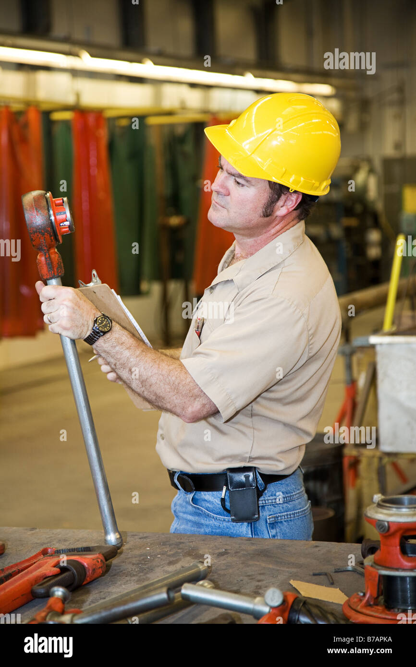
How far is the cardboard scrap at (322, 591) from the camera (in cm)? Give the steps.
Edge pixels: (292, 586), (348, 597)
True size ≈ 11.6 cm
Apparent size = √((348 - 292)² + (597 - 586)²) = 57 px
Focal length ≈ 740 px
Distance = focal length · true size / apparent size = 740 · 11.6 / 57 = 150.6 cm
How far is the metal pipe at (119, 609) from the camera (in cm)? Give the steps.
Edge pixels: (75, 624), (174, 595)
True size ≈ 18.4 cm
Apparent size = √((174 - 75)² + (624 - 595)²) = 103 px
Distance = focal length · true size / apparent size = 740 · 18.4 / 103 = 132.2 cm
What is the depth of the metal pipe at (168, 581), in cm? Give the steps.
Edge pixels: (84, 612), (208, 561)
True size ≈ 26.7 cm
Apparent size = √((208 - 84)² + (612 - 561)²) = 134 px
Distance = focal length · true size / apparent size = 740 · 26.7 / 134 = 147.4 cm
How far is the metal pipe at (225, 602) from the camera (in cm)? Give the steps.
Edge pixels: (181, 588), (269, 611)
True size ≈ 16.5 cm
Apparent size = √((269 - 181)² + (611 - 588)²) = 91 px
Distance = focal length · true size / apparent size = 740 · 16.5 / 91 = 134.2 cm
